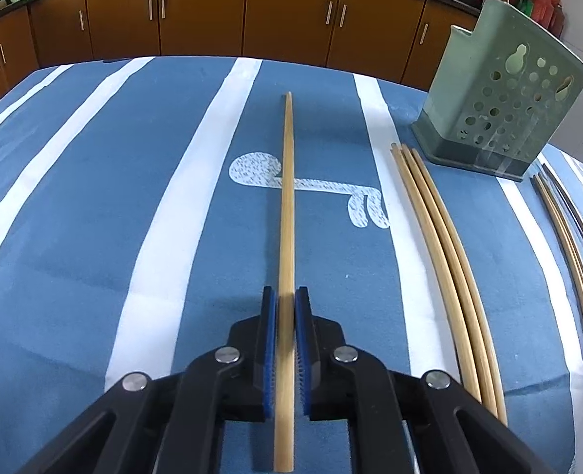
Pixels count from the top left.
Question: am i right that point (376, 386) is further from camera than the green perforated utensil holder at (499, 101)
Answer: No

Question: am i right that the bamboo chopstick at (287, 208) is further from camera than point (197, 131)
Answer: No

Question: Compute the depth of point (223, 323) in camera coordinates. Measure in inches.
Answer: 4.9 inches

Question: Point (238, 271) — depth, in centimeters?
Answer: 14.1 centimeters

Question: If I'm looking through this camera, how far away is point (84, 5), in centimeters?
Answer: 79.5 centimeters

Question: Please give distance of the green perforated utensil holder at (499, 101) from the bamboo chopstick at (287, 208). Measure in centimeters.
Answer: 18.4 centimeters

